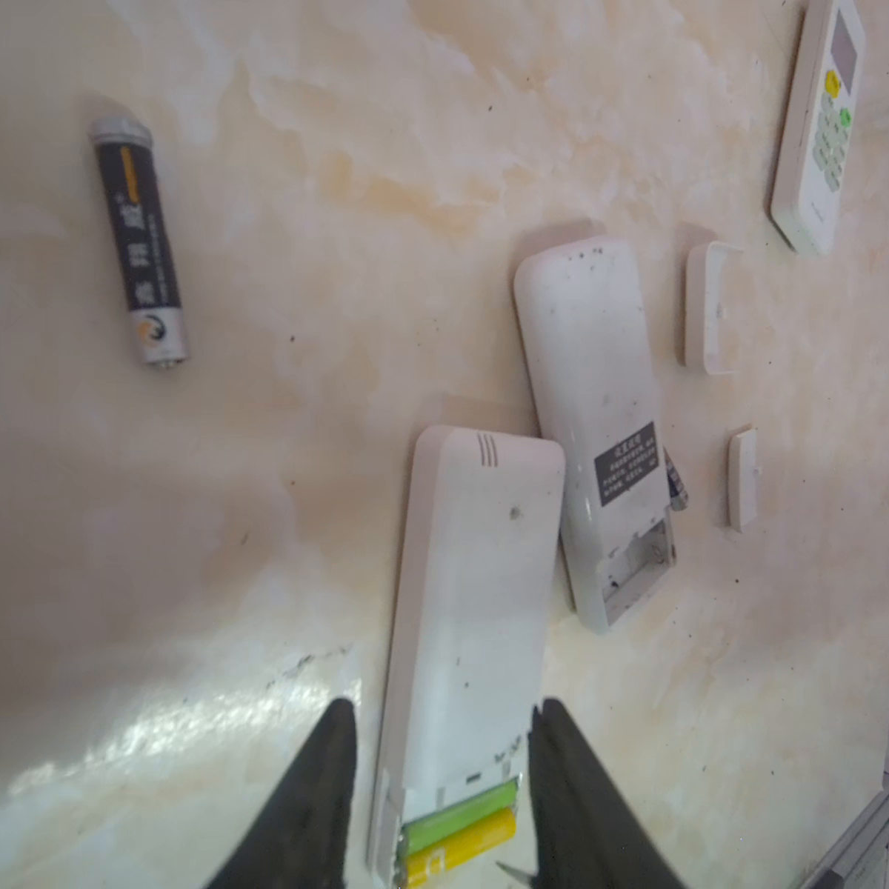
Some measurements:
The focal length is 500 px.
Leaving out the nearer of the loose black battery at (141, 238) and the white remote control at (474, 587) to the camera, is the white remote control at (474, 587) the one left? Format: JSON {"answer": "yes"}
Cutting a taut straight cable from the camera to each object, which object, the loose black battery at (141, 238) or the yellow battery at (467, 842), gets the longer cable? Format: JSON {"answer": "the yellow battery"}
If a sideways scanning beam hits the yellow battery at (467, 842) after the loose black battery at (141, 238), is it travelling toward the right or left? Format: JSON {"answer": "right"}
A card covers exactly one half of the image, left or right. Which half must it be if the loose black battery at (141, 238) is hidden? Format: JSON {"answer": "left"}
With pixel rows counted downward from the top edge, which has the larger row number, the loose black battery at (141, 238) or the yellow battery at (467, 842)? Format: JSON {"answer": "the yellow battery"}
